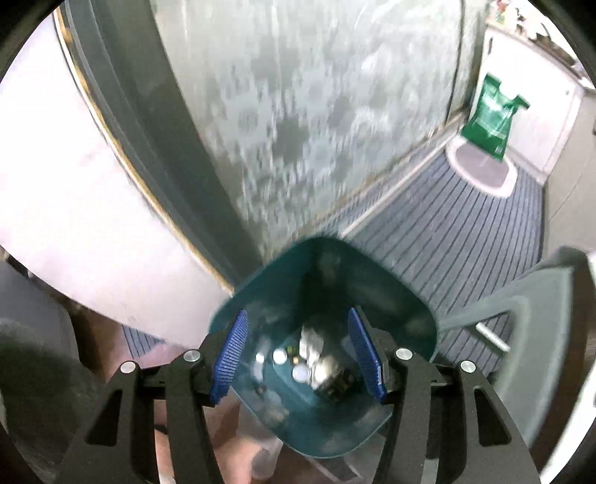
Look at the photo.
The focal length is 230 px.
| estimated 3D distance, the spot at pixel [250, 294] to the striped floor mat @ [446, 238] | 0.60m |
| estimated 3D distance, the teal trash bin @ [260, 283] to the spot at pixel [229, 224] | 0.09m |
| estimated 3D distance, the spot at pixel [422, 240] to the spot at pixel [352, 380] | 0.43m |
